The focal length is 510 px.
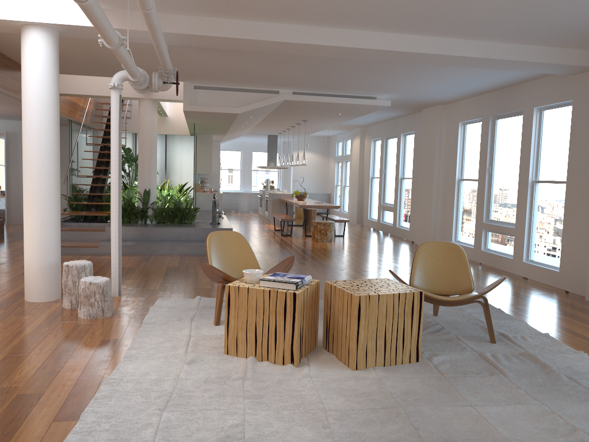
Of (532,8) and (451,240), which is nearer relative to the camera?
(532,8)

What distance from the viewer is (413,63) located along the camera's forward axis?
5816mm

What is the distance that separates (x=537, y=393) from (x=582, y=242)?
3542 mm

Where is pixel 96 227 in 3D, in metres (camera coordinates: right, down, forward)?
(-3.43, 0.10, 8.86)

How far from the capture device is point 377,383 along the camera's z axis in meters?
3.23

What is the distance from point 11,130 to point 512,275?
35.5ft

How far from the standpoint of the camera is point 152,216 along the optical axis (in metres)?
8.93

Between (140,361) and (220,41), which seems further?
(220,41)

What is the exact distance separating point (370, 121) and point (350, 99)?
4229mm

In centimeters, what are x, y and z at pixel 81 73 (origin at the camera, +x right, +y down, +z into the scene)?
(-313, -217, 751)

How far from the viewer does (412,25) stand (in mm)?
4981

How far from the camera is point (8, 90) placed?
6564 millimetres

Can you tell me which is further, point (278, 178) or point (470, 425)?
point (278, 178)

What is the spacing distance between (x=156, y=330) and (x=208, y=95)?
4.93m

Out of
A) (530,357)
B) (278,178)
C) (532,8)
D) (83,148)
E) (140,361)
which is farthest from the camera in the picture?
(278,178)

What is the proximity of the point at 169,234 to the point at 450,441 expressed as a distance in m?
6.78

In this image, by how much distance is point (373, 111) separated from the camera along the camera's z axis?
933cm

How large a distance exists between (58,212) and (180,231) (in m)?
3.64

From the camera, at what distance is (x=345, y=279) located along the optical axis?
6546 mm

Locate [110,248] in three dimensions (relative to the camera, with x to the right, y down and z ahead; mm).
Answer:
(-2853, 432, 7895)

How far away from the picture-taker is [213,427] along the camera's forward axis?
261 cm

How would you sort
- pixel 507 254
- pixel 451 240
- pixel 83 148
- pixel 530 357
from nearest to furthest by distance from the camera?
pixel 530 357
pixel 507 254
pixel 451 240
pixel 83 148

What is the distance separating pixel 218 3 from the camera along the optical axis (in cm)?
452
